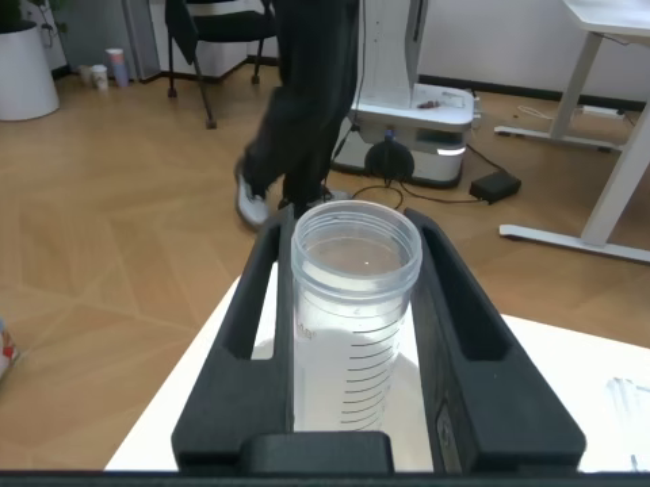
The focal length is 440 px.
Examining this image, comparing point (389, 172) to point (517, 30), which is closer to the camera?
point (389, 172)

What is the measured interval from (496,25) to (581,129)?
851mm

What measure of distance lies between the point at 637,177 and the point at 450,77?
73.12 inches

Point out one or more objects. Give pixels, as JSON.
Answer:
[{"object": "empty tube", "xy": [351, 318]}]

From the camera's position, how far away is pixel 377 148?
5.794 ft

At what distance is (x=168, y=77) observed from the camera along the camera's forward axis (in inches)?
109.75

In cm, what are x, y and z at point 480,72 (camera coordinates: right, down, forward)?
(101.5, -112.3, 288.0)

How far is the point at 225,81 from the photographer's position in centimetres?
278.9

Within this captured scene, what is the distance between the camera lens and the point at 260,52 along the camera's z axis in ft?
9.128

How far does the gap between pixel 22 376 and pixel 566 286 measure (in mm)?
1544

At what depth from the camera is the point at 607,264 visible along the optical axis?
1.477 meters

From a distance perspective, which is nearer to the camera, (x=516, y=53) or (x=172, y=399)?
(x=172, y=399)

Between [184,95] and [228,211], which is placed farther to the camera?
[184,95]

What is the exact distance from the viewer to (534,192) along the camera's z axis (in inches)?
72.27

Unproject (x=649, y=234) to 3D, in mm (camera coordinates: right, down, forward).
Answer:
(1199, -32, 1639)

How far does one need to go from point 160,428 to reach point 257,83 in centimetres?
283.4

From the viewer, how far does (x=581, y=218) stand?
1.693 m

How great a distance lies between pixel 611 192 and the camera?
4.524 ft
